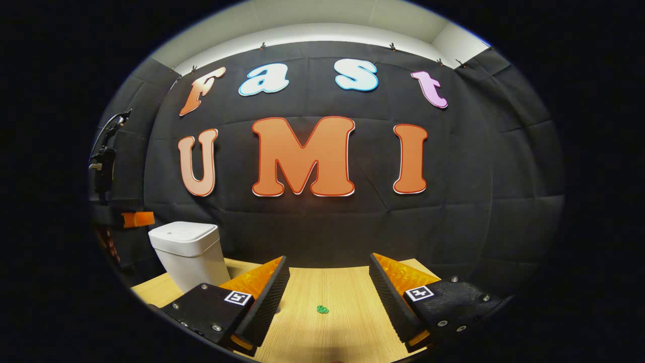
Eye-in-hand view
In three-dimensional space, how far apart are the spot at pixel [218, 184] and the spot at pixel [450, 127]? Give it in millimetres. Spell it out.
one thousand eighty millimetres

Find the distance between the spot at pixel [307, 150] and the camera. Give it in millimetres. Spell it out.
five hundred forty-two millimetres

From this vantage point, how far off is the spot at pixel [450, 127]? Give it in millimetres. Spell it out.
five hundred fifty-one millimetres

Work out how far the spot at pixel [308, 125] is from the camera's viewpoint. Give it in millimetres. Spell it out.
five hundred forty-one millimetres

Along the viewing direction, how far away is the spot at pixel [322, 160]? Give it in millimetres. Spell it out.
five hundred forty-six millimetres

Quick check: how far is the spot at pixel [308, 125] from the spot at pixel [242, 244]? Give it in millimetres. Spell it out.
six hundred nine millimetres

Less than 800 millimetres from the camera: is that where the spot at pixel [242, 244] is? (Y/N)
Y

